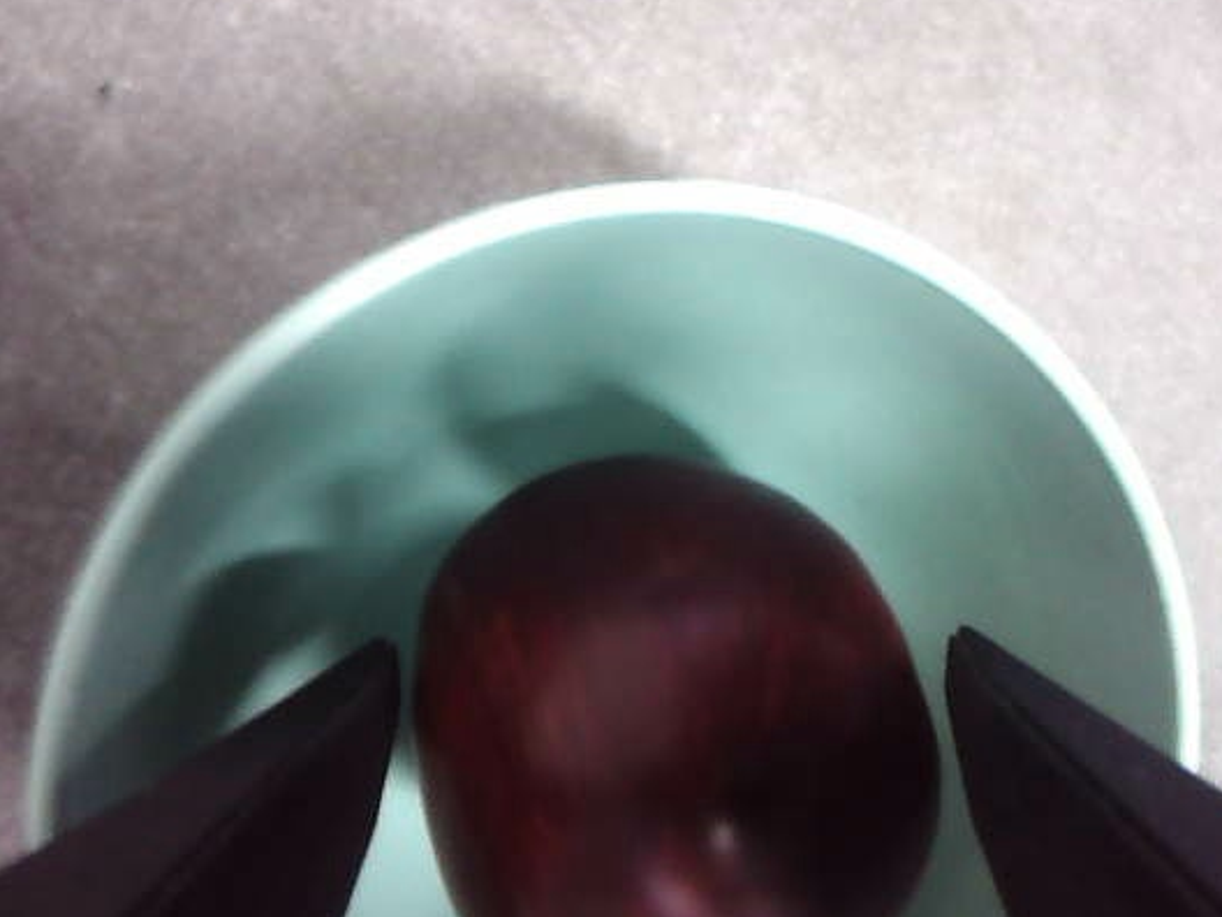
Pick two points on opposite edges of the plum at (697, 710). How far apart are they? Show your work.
Actual size ≈ 5.2 cm
Edge pixels: (415, 710), (929, 710)
Size in the image = 929 - 415 = 514 px
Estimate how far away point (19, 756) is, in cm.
14.3
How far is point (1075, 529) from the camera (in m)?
0.130
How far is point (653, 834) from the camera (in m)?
0.090
